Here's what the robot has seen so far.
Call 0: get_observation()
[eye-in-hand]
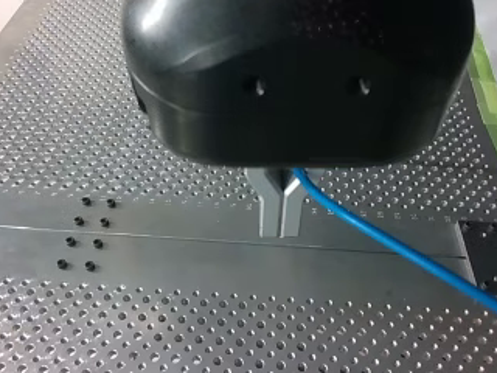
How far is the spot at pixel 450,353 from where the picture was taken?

Approximately 45.6 centimetres.

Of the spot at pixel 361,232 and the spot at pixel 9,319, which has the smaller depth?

The spot at pixel 9,319.

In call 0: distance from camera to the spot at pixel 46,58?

Approximately 77.8 centimetres.

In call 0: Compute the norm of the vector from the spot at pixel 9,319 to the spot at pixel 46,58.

Approximately 46.9 centimetres.

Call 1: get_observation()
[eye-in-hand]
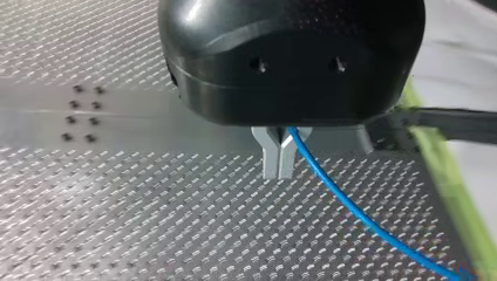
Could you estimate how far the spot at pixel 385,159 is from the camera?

Approximately 56.1 centimetres.

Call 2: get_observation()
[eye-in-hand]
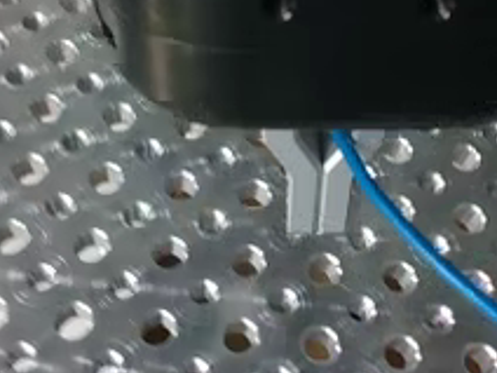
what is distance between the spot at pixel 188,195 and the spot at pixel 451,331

Approximately 7.8 centimetres.

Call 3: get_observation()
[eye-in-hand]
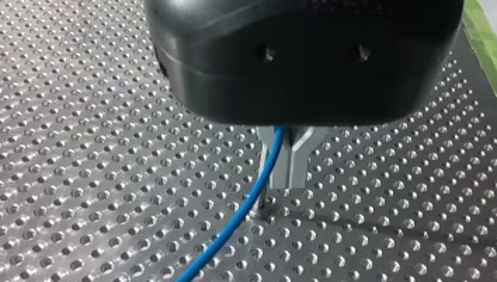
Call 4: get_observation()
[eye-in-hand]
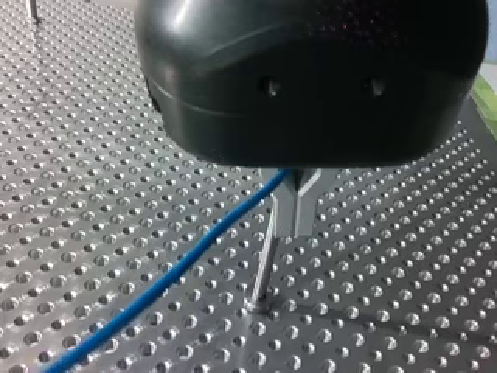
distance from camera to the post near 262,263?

Approximately 26.7 centimetres.

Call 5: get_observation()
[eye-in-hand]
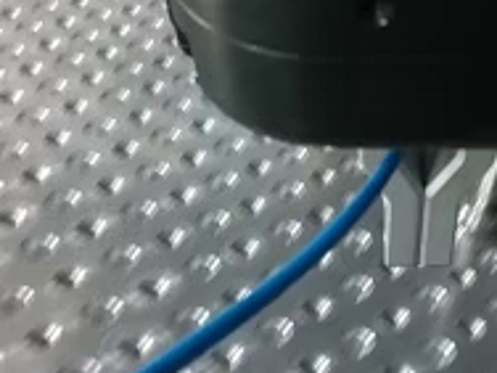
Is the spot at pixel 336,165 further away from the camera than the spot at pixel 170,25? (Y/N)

N.

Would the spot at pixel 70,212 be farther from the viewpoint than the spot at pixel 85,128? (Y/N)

N.

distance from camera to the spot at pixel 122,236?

Approximately 21.7 centimetres.

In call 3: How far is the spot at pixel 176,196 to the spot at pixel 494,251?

Approximately 25.1 centimetres.

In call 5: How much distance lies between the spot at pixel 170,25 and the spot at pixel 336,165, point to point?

Approximately 10.8 centimetres.

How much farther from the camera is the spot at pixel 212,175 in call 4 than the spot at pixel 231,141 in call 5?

13.1 centimetres.

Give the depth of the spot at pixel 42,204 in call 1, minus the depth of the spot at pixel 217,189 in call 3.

8.3 centimetres.

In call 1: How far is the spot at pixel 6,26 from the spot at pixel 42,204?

Approximately 34.5 centimetres.

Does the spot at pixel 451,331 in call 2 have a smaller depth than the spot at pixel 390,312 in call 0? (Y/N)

Y.

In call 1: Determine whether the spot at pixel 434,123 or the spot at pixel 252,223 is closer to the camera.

The spot at pixel 252,223.

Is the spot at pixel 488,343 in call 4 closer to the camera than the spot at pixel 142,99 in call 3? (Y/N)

Y.

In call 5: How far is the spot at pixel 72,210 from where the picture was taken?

Approximately 22.5 centimetres.

